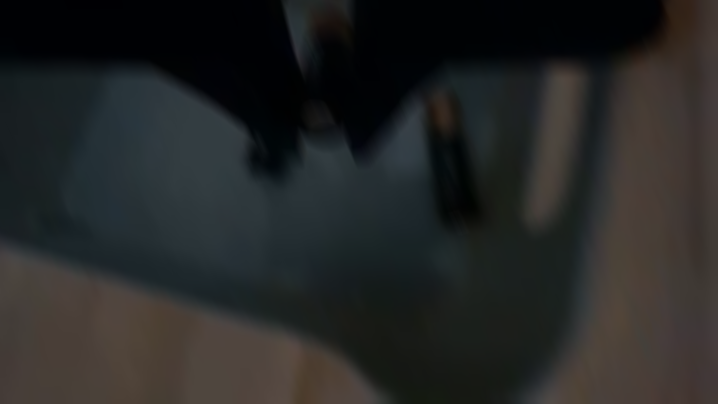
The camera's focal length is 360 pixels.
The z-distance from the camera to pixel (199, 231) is 15.8 centimeters.
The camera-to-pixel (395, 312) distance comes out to 14.0 centimeters.
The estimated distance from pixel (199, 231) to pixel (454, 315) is 11.2 centimeters.
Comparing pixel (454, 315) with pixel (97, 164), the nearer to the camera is pixel (454, 315).
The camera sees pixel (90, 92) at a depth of 18.3 centimeters.
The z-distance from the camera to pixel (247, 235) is 15.5 centimeters.
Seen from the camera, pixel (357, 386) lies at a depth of 13.7 centimeters.
